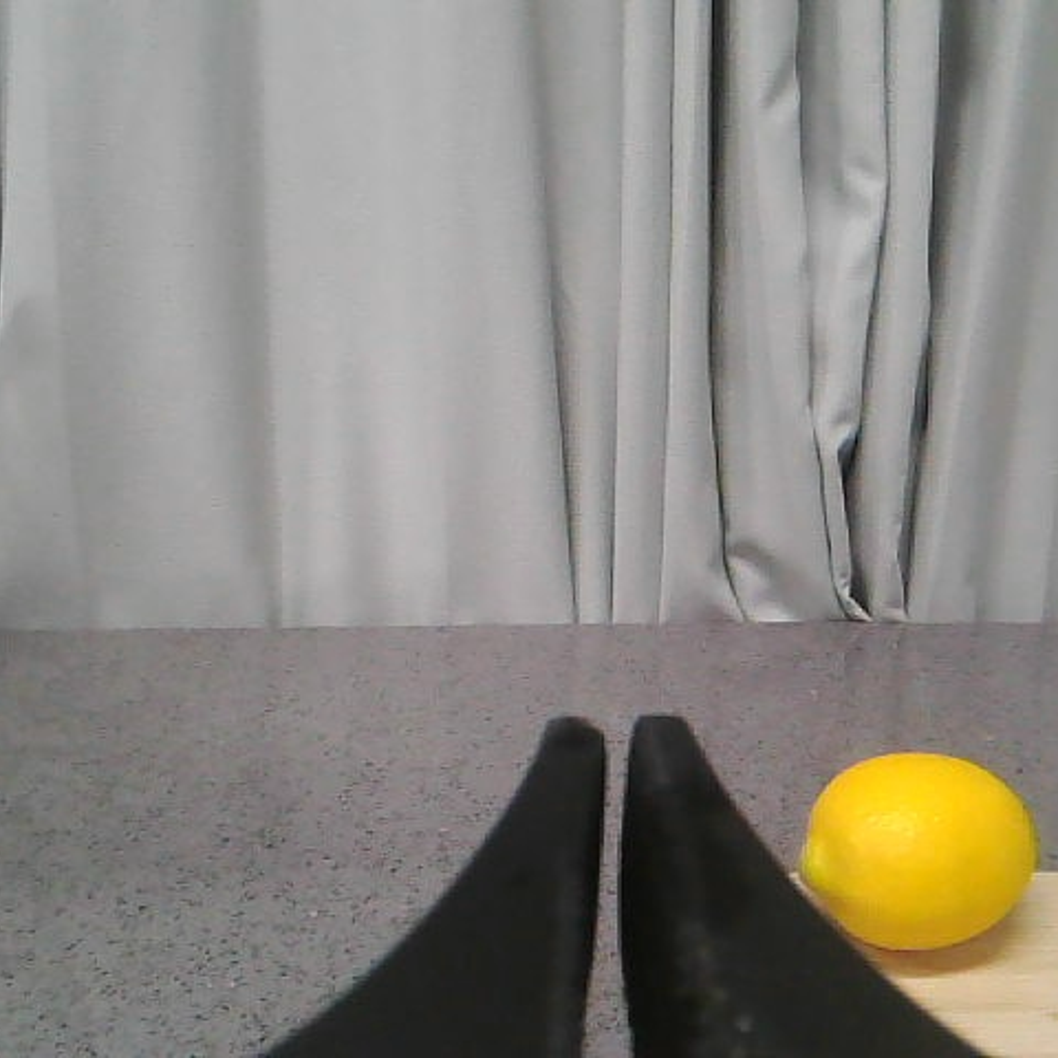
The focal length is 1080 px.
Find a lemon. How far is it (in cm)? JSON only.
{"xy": [922, 847], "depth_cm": 36.8}
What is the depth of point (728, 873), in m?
0.078
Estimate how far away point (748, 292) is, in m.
0.688
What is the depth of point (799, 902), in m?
0.075
